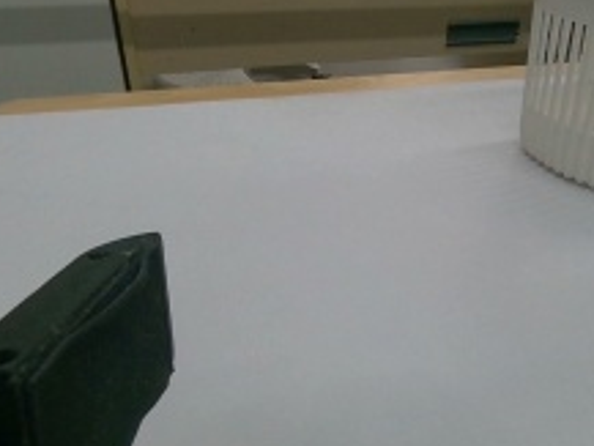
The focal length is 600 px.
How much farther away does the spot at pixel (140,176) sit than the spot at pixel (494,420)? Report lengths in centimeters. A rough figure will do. 15 cm.
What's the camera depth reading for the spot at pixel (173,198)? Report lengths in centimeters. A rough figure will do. 31 cm.
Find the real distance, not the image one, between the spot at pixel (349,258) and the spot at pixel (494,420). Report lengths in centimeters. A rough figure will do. 10 cm.
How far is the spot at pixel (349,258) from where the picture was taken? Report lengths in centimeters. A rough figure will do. 26 cm.
